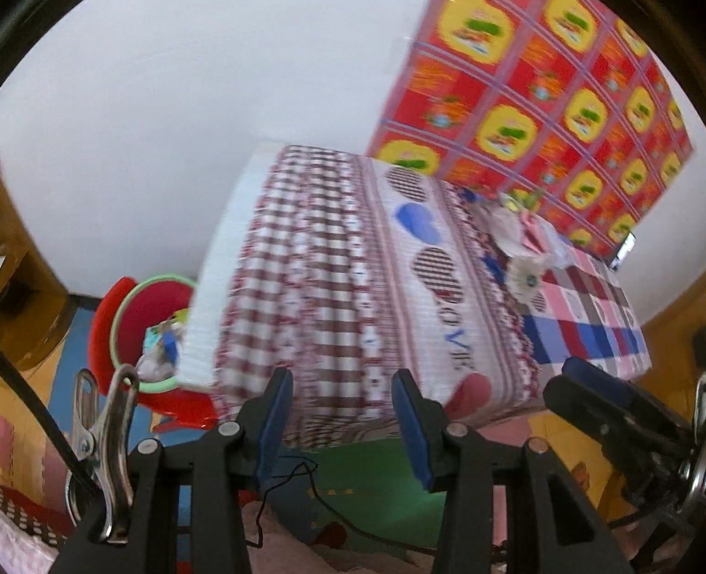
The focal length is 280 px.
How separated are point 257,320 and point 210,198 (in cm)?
40.0

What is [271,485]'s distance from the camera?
0.722 meters

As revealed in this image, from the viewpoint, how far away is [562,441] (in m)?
1.015

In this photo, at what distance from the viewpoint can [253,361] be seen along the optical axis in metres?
0.215

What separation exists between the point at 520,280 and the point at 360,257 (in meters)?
0.245

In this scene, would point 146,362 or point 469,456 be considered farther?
point 146,362

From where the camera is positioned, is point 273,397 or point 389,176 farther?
point 389,176

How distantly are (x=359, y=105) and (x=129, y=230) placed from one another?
0.605 m

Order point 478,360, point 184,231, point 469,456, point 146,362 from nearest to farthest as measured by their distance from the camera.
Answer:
point 469,456 < point 478,360 < point 146,362 < point 184,231

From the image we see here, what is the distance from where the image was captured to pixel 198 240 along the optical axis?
596 millimetres

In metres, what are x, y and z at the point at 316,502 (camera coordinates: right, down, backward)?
(-0.112, 0.711, -0.728)

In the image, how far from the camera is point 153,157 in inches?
15.62

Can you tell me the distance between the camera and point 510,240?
40.7cm

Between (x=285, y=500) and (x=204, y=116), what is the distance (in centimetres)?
104.3

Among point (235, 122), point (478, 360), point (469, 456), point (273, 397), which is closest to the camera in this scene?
point (469, 456)

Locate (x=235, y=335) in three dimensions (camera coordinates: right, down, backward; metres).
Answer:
(-0.101, 0.041, -0.224)

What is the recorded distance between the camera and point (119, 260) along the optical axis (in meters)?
0.610

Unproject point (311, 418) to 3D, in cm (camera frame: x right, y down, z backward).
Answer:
(-3.6, 11.7, -22.8)

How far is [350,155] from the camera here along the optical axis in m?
0.437

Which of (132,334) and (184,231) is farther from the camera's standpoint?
(184,231)

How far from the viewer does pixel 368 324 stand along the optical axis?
0.871 feet

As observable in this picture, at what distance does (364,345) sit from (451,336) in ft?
0.341

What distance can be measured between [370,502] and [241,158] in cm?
106.6
